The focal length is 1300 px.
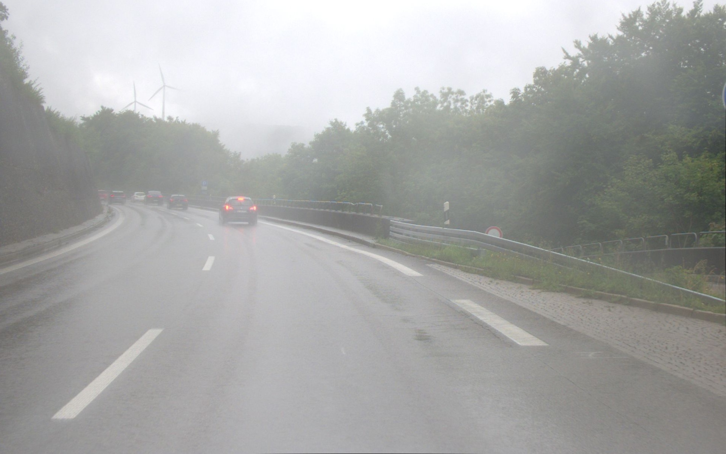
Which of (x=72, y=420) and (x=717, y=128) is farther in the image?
(x=717, y=128)

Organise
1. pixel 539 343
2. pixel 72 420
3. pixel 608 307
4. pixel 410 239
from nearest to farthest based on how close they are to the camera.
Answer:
1. pixel 72 420
2. pixel 539 343
3. pixel 608 307
4. pixel 410 239

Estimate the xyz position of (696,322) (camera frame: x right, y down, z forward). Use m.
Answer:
(4.16, 1.23, 16.02)

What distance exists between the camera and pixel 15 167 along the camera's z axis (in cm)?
3733

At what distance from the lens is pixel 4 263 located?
28295mm

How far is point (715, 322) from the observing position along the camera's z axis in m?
15.9

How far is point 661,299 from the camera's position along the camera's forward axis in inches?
702

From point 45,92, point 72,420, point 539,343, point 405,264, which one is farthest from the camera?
point 45,92

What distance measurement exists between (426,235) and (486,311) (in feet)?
67.2

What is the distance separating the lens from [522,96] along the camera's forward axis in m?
70.0

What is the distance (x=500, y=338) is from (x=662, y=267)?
5.18 metres

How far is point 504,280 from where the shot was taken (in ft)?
76.2

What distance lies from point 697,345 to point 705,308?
64 centimetres

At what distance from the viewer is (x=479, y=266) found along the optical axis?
26620 millimetres

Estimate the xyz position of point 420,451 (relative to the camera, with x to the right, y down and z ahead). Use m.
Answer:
(0.36, 1.38, 7.87)

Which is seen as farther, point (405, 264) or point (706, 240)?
point (405, 264)

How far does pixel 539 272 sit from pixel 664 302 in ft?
18.4

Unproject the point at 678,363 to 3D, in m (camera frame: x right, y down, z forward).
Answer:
(3.92, 1.72, 15.96)

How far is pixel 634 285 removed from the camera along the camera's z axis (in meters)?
19.3

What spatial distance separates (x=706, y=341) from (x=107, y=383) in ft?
27.4

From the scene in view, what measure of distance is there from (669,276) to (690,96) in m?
2.23

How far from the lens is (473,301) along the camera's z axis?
18.9 metres

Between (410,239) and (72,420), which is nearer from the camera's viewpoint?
(72,420)
